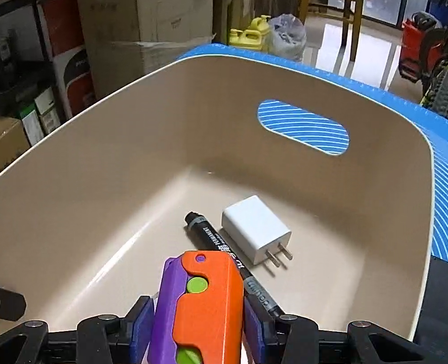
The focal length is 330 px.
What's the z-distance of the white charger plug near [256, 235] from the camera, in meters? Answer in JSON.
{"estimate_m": 0.245}
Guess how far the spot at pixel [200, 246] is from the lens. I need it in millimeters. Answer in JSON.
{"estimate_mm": 262}
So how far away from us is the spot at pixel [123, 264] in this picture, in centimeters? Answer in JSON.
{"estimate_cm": 24.5}
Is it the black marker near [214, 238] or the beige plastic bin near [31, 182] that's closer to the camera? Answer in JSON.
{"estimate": "beige plastic bin"}
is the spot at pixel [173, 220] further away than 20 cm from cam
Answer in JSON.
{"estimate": true}
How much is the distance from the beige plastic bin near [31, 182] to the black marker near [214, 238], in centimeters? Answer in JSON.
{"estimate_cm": 13.7}
